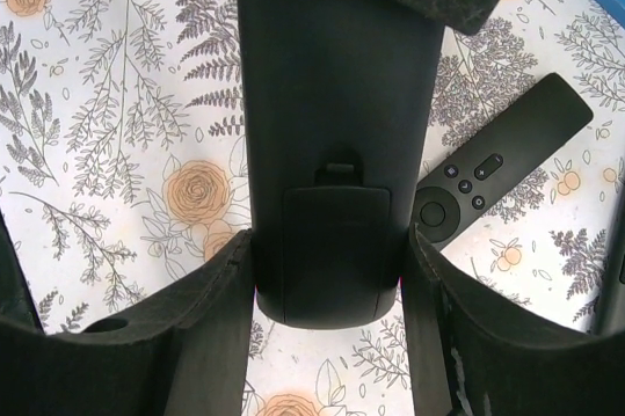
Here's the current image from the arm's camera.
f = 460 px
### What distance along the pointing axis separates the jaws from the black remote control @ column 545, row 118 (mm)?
122 millimeters

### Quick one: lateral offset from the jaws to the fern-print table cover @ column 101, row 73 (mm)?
148 millimeters to the left

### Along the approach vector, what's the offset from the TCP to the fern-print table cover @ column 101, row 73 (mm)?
155 millimeters

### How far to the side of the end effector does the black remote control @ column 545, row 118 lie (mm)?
126 millimeters to the right

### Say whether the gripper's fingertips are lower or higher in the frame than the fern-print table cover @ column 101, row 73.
lower

